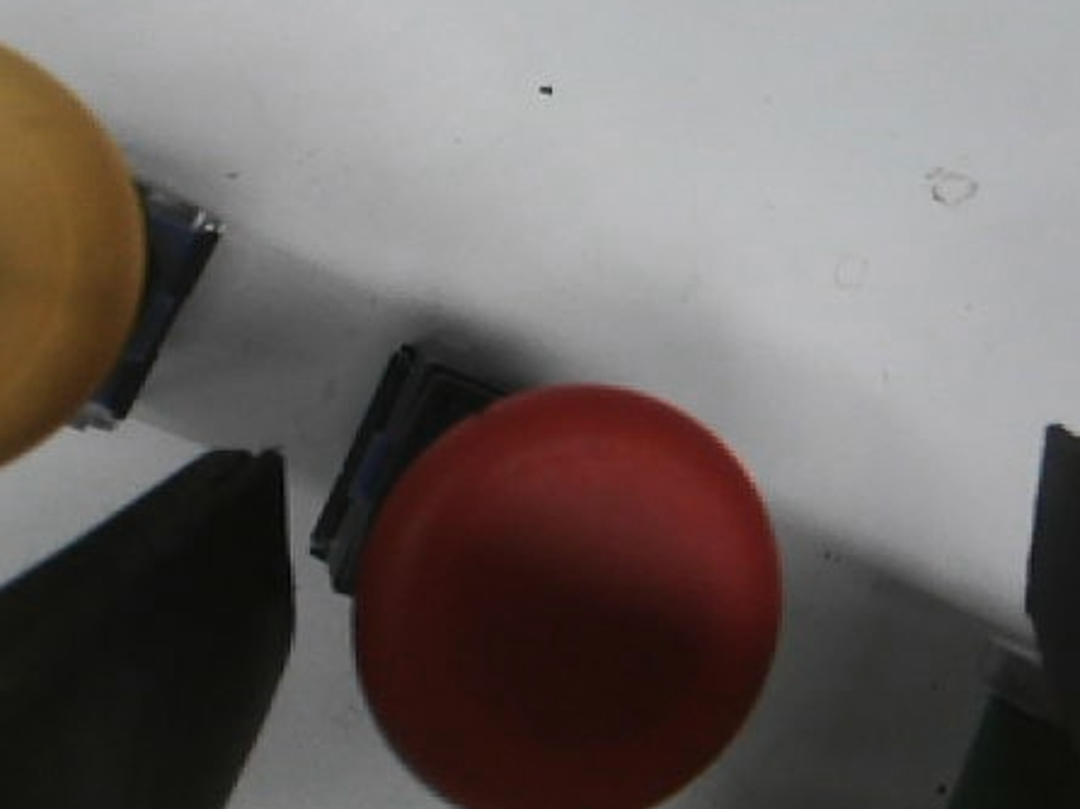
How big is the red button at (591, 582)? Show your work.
Physical size ~ 3.8 cm
Endpoints: (411, 764), (724, 450)
Apparent size = sqrt((724 - 411)**2 + (764 - 450)**2) = 443 px
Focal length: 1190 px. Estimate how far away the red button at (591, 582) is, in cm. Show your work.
Distance = focal length * physical size / apparent size = 1190 * 3.8 / 443 = 10.2 cm
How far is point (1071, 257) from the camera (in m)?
0.209
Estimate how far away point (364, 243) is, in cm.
17.5
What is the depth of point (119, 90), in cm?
16.7
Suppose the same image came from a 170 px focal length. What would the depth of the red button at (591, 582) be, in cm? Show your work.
Distance = focal length * physical size / apparent size = 170 * 3.8 / 443 = 1.5 cm
